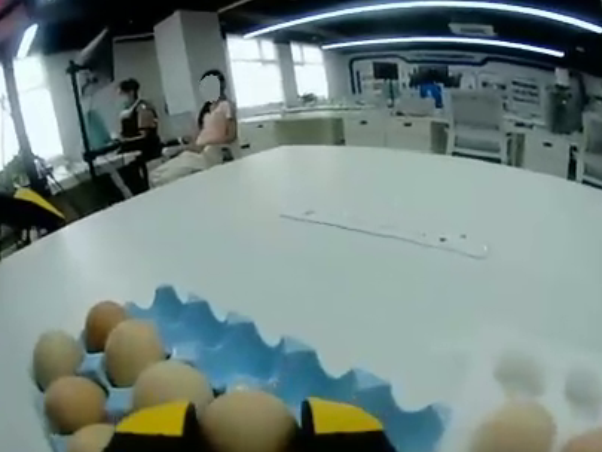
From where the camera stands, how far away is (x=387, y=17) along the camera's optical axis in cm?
489.6

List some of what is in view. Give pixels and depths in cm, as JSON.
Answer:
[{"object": "blue egg tray", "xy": [260, 363], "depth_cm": 17.7}]

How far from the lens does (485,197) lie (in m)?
0.493

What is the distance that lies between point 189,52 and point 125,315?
4.433 meters

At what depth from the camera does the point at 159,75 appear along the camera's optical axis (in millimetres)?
4220

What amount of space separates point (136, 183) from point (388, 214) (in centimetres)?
219.0

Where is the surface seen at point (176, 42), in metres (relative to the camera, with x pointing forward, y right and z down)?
(3.591, -1.609, -2.645)

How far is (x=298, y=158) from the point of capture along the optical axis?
2.925 feet

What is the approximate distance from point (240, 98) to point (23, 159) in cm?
503.6

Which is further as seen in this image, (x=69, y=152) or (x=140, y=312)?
(x=69, y=152)

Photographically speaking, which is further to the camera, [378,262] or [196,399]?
[378,262]

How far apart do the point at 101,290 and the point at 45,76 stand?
4.680m

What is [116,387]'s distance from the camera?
14.3 cm

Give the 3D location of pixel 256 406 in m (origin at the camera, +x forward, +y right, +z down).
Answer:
(0.098, -0.014, 0.065)

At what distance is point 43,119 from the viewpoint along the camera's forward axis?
2.997 m

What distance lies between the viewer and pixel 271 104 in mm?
5735

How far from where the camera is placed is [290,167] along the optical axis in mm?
782

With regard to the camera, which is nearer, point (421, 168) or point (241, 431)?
point (241, 431)
